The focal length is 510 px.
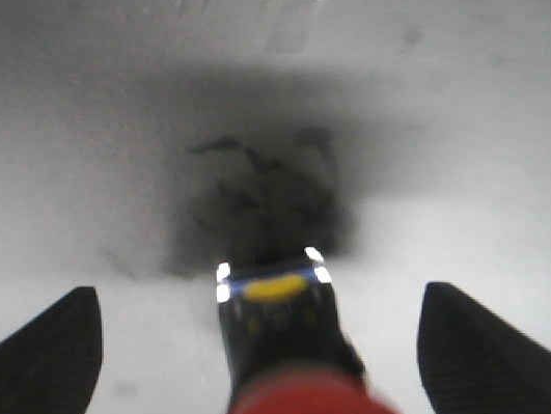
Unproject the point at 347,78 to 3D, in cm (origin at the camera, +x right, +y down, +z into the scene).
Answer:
(2.0, -3.7, 14.7)

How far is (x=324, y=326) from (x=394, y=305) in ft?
0.145

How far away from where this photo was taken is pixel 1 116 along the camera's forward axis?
13.9cm

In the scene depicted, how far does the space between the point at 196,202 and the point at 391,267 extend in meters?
0.063

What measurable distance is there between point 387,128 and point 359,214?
0.088 ft

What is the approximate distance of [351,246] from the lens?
15.8cm

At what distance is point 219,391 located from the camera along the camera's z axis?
0.164 meters

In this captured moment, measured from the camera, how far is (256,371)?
0.372 ft

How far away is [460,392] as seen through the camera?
105 mm

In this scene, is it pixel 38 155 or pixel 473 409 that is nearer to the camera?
pixel 473 409

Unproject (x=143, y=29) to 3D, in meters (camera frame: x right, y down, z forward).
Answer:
(-0.036, -0.048, 0.137)

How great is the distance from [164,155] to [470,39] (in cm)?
9.3

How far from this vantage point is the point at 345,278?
0.160 meters

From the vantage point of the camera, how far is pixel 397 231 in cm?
15.8

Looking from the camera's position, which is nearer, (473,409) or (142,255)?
(473,409)

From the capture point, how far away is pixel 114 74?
0.139 m

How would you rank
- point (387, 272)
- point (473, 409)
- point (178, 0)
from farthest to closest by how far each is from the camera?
point (387, 272), point (178, 0), point (473, 409)

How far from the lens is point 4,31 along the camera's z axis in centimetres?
13.4

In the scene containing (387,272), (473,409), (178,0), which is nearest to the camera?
(473,409)

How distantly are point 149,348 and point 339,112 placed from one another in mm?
91

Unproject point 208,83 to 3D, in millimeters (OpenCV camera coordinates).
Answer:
(-19, -34, 142)

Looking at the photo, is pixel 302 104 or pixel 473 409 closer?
pixel 473 409

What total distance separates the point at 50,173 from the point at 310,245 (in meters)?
0.078
